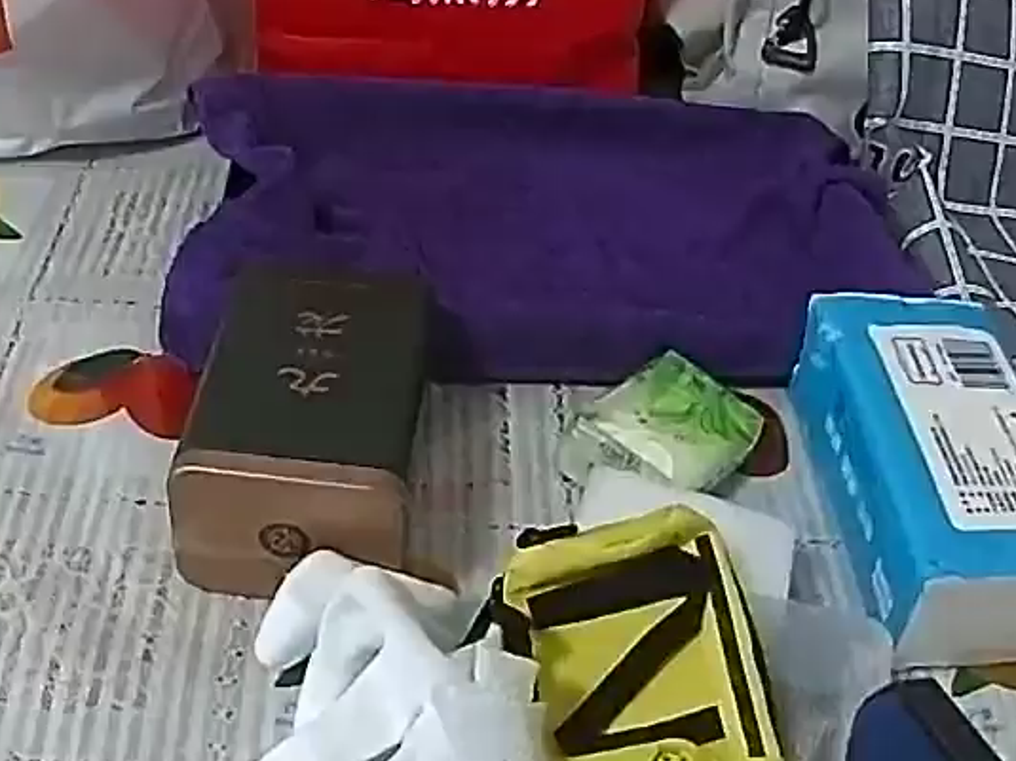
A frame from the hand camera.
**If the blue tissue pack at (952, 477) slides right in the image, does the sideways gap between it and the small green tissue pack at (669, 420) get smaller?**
No

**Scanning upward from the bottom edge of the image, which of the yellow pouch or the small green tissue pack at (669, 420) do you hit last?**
The small green tissue pack

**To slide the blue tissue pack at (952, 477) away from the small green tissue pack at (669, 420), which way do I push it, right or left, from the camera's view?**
Right

